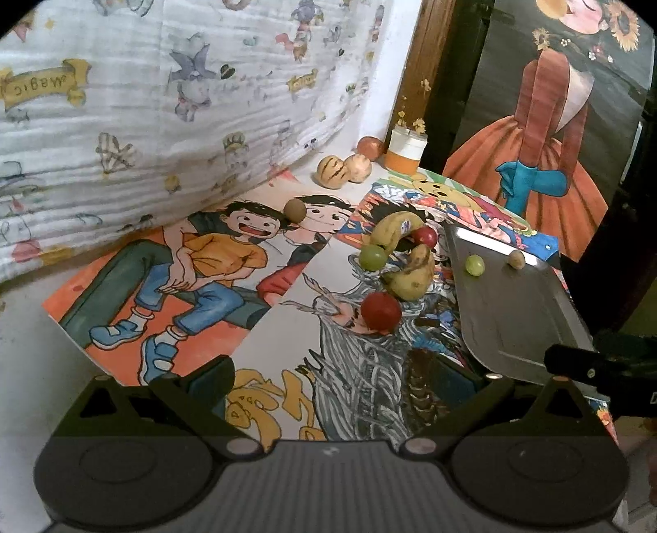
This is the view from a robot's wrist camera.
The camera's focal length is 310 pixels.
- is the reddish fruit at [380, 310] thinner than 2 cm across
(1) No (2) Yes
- 1
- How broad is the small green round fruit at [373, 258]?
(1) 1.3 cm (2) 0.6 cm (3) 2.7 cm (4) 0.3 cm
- 3
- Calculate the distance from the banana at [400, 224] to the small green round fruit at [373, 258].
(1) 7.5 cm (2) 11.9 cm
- 1
